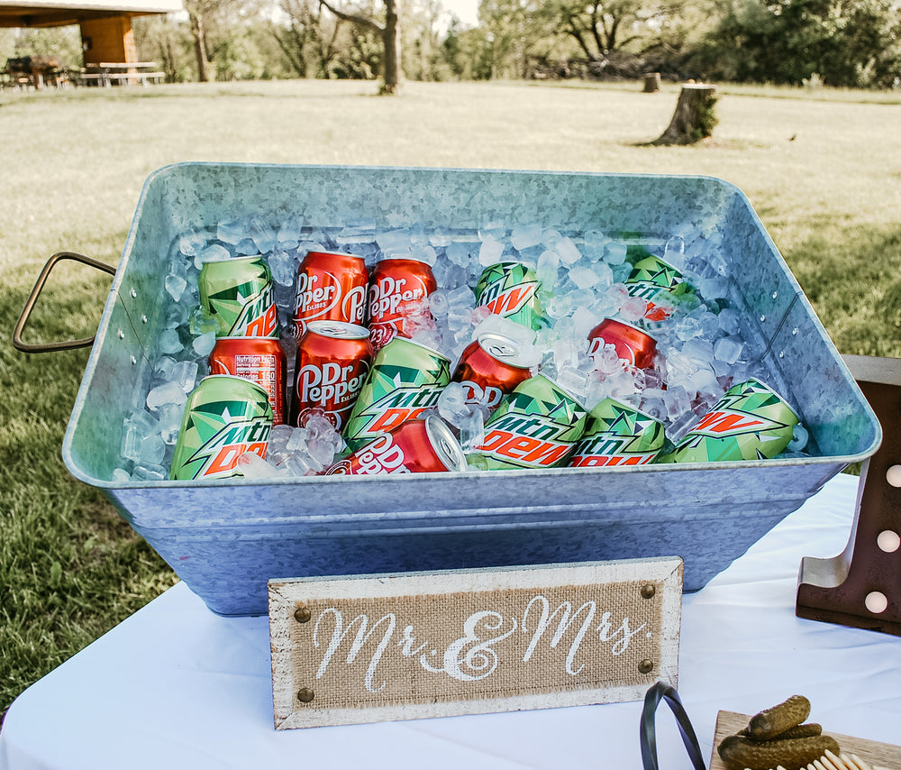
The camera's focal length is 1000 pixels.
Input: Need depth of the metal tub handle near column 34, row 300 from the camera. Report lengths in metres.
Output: Approximately 0.856 m
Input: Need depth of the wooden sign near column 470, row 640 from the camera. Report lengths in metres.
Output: Approximately 0.733 m
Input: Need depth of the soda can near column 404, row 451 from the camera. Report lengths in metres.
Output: Approximately 0.785 m
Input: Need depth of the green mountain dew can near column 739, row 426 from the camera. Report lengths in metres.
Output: Approximately 0.808 m
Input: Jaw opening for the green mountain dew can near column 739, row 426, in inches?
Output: Approximately 2.3 in
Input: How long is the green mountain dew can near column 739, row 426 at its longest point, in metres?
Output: Approximately 0.115 m
